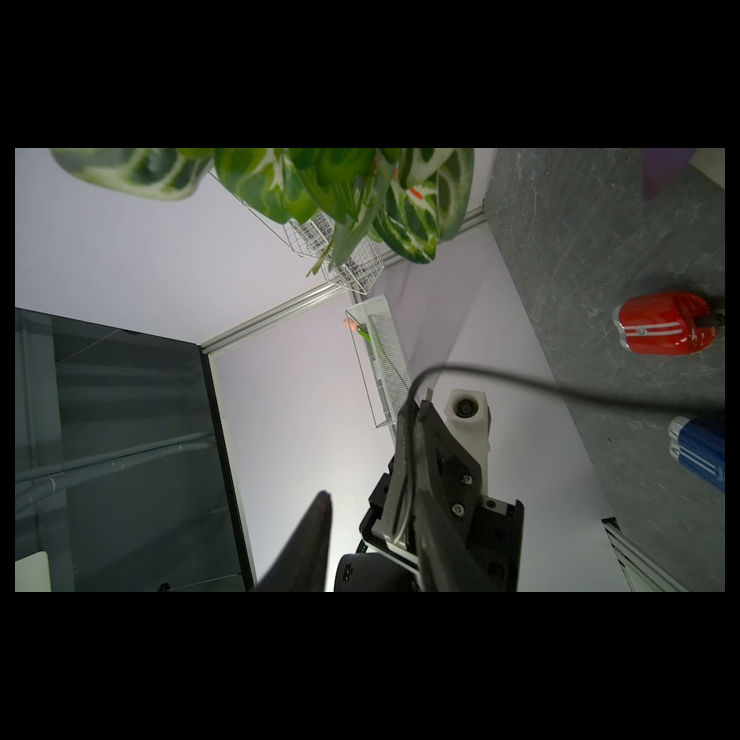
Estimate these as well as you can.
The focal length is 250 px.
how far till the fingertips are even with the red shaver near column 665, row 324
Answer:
15.0 centimetres
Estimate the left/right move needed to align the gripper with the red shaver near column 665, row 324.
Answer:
right: 25.8 centimetres
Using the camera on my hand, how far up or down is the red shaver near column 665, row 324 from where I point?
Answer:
up: 1.8 centimetres
